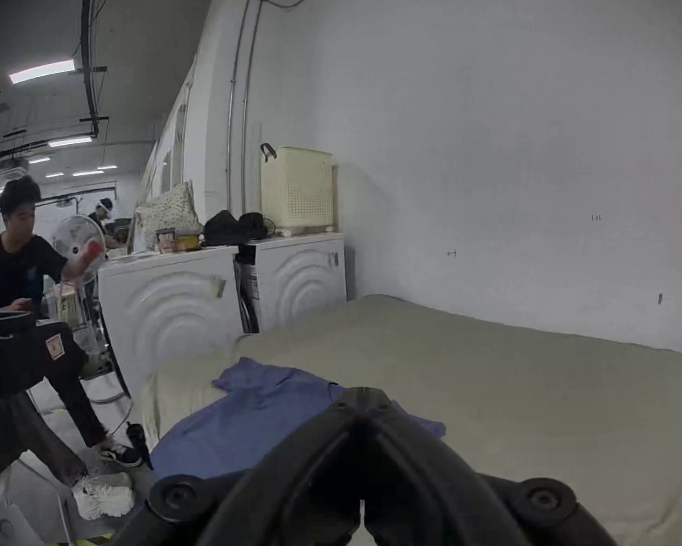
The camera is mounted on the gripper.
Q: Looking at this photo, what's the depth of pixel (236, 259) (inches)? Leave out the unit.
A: 43
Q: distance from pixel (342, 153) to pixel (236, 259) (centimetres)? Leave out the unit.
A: 95
